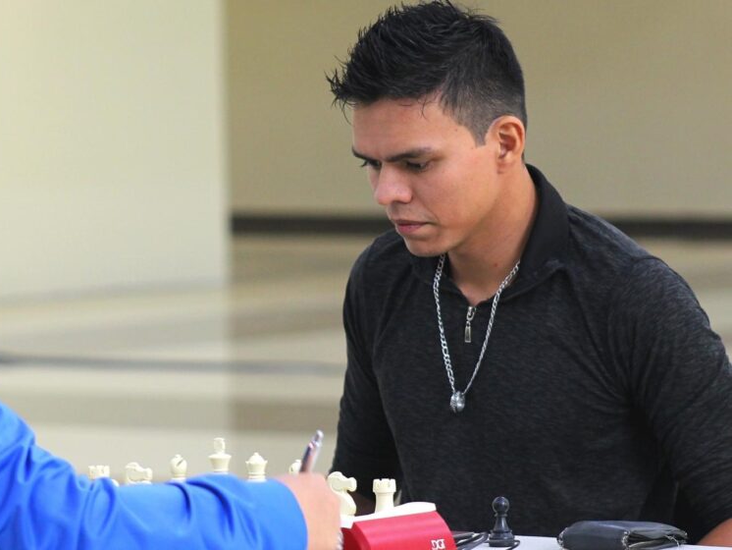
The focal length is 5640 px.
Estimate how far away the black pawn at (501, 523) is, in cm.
535.6
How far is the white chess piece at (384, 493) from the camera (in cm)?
532.4
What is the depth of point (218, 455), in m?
5.29
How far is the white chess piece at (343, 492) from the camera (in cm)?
535.5
